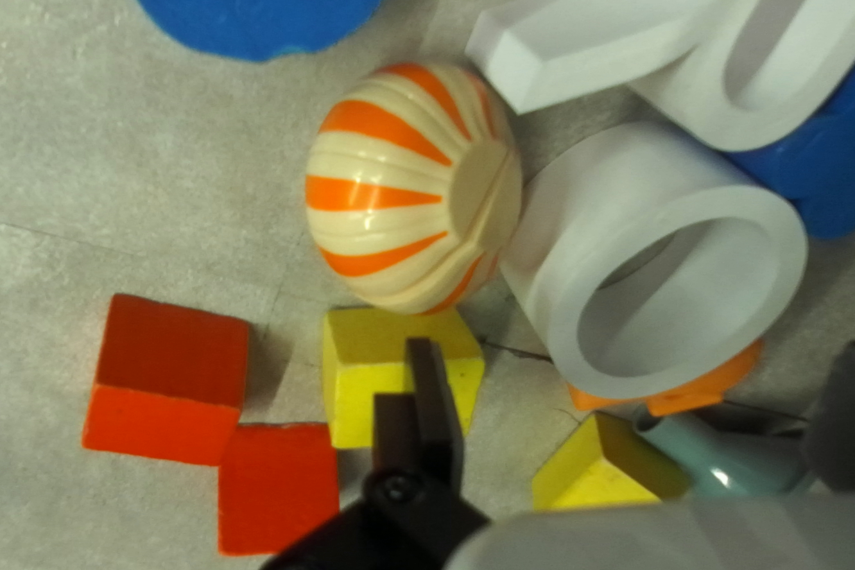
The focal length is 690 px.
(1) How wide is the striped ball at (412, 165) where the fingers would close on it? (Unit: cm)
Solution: 4.7
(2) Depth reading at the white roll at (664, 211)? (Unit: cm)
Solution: 15.5
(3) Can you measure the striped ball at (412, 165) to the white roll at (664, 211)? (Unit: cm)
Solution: 6.2
